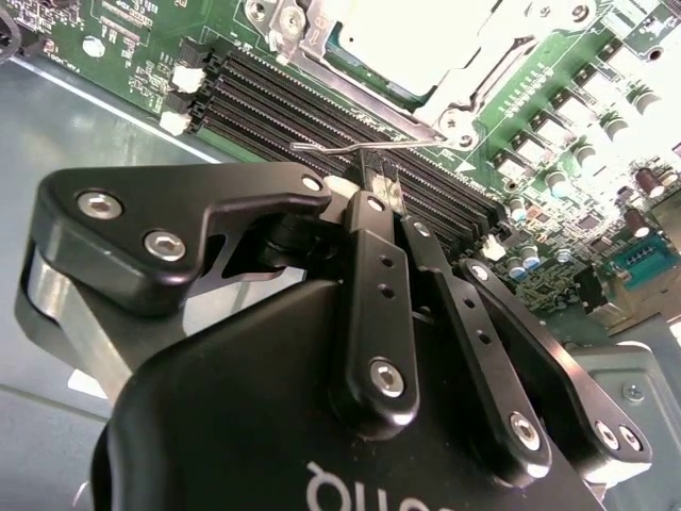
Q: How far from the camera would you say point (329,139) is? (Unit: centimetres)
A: Around 18.2 centimetres
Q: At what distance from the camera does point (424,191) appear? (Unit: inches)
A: Around 7.6 inches
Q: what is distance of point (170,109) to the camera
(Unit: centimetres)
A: Around 16.5 centimetres
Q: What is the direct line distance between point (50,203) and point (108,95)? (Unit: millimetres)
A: Around 137 millimetres
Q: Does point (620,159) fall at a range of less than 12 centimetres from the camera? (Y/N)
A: N
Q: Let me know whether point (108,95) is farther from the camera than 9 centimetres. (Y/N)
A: Y
